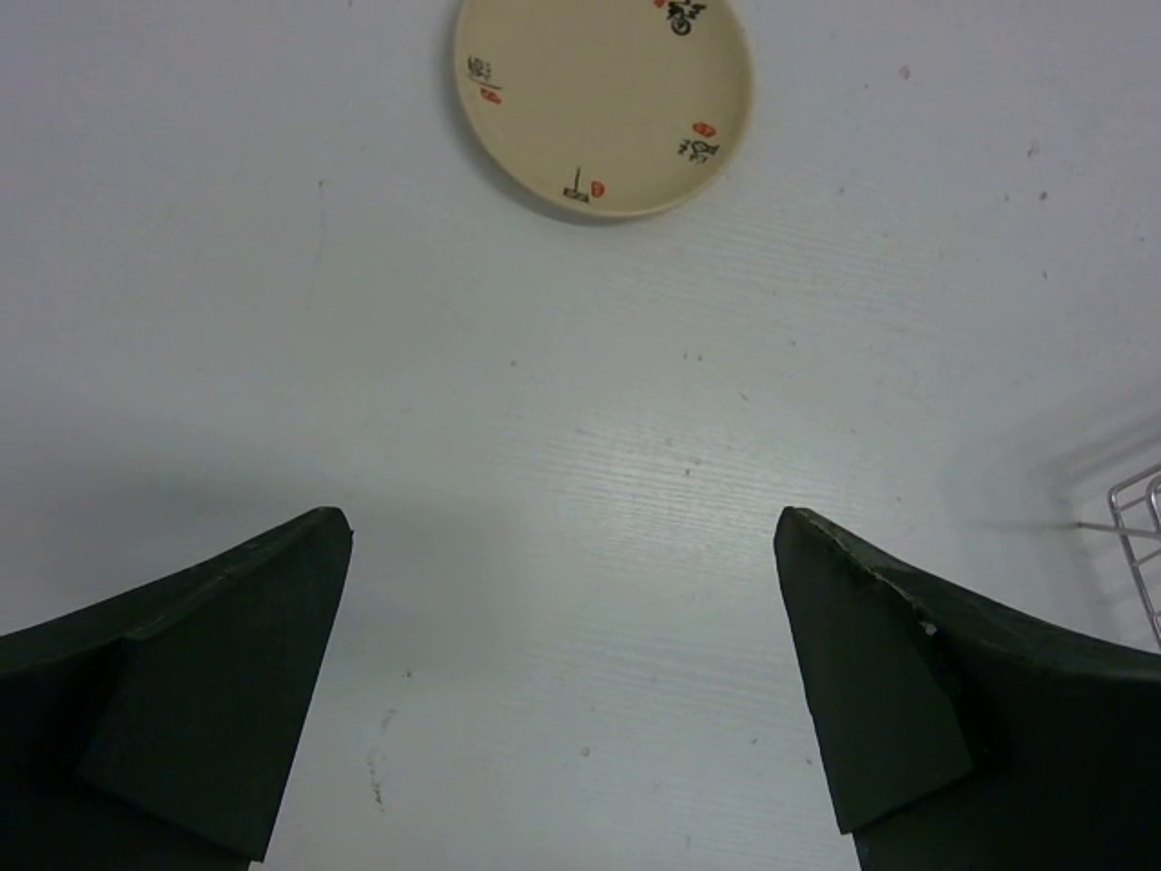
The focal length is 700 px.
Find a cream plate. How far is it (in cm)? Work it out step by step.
Location: (603, 100)
Opposite edges: (463, 109), (751, 109)
Size in the image = 751 - 463 = 288 px
True size: about 14.7 cm
Depth = focal length * true size / size in the image = 700 * 14.7 / 288 = 35.7 cm
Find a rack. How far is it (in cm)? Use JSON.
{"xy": [1143, 547], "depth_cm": 39.0}
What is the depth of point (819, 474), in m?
0.359
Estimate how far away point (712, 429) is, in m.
0.350
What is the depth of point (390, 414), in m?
0.322
